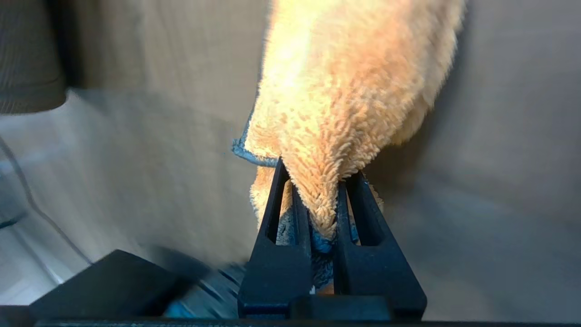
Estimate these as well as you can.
What is the depth value of the surface at column 444, row 300, in cm? Digits only.
Answer: 19.5
Of the surface at column 556, row 30 and the surface at column 242, row 211, which is a longer way from the camera?
Answer: surface at column 242, row 211
How far off is the surface at column 219, row 143 from whoever took this picture, in cm? Digits only.
Answer: 24.2
